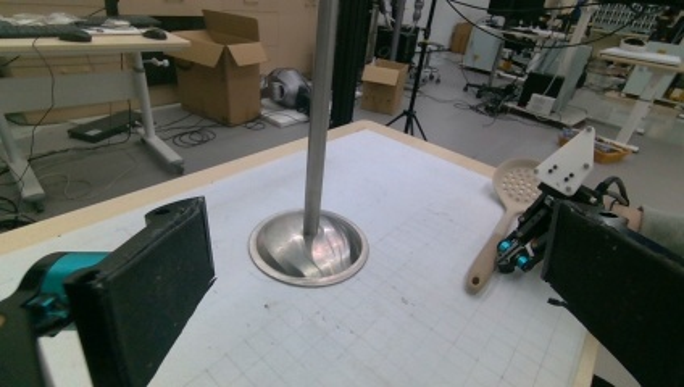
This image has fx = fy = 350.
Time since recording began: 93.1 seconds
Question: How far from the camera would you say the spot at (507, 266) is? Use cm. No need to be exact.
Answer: 42

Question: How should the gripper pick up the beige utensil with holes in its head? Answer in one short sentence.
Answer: Grasp it by its long handle and lift it gently.

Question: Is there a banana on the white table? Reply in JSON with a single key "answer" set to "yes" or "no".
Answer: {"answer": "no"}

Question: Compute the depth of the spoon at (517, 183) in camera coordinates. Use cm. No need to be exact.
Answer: 60

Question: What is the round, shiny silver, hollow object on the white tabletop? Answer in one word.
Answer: Bowl

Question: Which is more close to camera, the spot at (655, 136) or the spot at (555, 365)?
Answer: spot at (555, 365)

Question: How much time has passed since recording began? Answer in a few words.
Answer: 93.1 seconds

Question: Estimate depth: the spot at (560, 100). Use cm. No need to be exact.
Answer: 318

